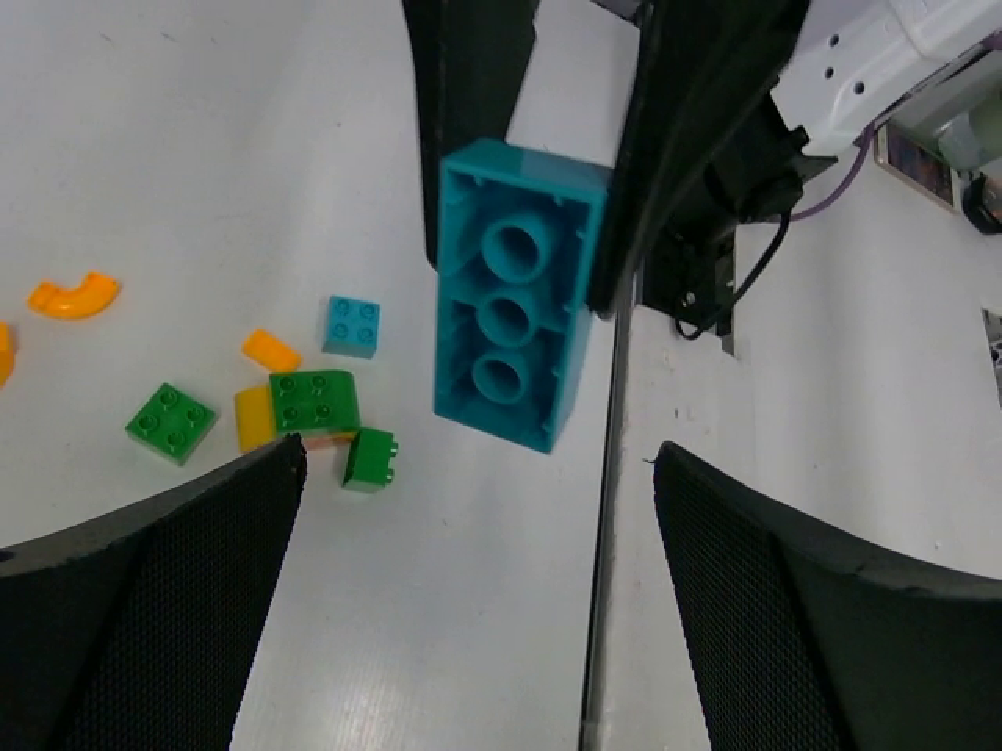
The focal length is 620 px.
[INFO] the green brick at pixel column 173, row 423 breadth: 0.034 meters.
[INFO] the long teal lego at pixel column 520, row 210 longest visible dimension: 0.065 meters.
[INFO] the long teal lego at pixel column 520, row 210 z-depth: 0.119 meters.
